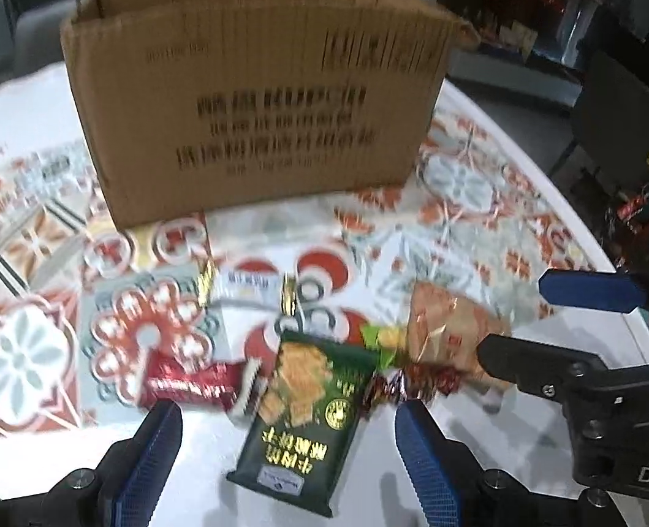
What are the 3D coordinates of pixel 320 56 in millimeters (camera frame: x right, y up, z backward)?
(0, 118, -191)

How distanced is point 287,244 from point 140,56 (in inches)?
6.03

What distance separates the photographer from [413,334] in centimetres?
18.4

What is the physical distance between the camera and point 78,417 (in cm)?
16.0

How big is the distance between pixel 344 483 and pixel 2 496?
193 mm

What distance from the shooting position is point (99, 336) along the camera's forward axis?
192 mm

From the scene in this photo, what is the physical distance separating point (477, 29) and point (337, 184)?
2480 millimetres

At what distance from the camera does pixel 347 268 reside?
0.250 metres

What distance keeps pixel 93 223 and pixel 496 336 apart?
0.890 feet

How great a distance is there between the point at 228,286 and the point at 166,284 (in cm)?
4.3

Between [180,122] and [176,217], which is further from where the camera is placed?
[176,217]

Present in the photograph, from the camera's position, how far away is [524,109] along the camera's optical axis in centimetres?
244.0

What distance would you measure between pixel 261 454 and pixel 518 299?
213 mm

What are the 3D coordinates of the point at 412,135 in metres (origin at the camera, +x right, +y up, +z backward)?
(0.067, 0.097, -0.266)

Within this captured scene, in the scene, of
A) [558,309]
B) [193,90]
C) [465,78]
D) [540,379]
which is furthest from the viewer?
[465,78]

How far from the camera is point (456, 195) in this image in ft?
1.056

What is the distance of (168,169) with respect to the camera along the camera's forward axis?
0.711 ft

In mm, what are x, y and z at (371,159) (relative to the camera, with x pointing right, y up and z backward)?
(36, 79, -274)

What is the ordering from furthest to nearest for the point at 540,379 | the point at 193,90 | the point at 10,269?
1. the point at 10,269
2. the point at 193,90
3. the point at 540,379

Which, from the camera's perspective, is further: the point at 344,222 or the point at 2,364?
the point at 344,222

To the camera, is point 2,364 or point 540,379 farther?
point 2,364

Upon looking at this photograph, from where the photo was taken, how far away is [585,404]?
0.090 metres

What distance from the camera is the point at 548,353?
11.3 centimetres
